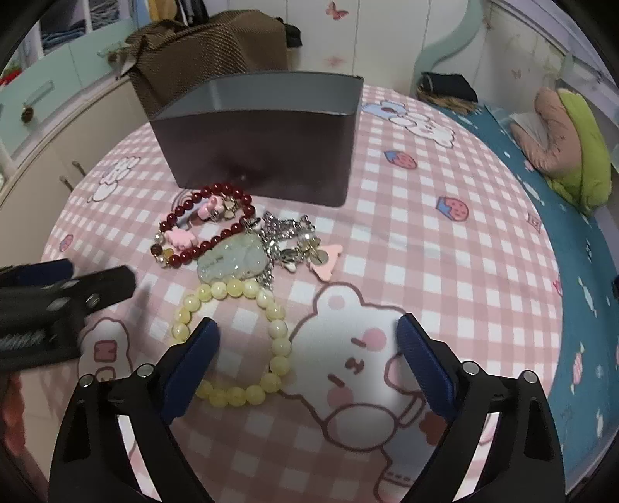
Tell me how far into the scene the spot at pixel 99,257 sits, measured from the camera. (in cm) A rough figure will do.
=> 14
Depth check: is the spot at pixel 143,96 in front of the spot at pixel 466,287 from the camera's point of view? True or false?
=> false
Give me the depth of the spot at pixel 149,211. (in cm) A rough figure will do.
=> 17
Find the depth of the spot at pixel 171,293. (in cm) A rough figure will do.
=> 13
How far away does the spot at pixel 395,305 sit from the point where this was shot, in cm? A rough figure will do.
=> 12
Range to the spot at pixel 235,146, in cm? A rough figure will do.
=> 13
If you stretched a string from the spot at pixel 466,287 straight to the spot at pixel 143,96, how long would it be, in cm? A rough figure will do.
=> 114
The spot at pixel 99,257 from the spot at pixel 171,293, distance, in cm? A rough figure will do.
=> 9
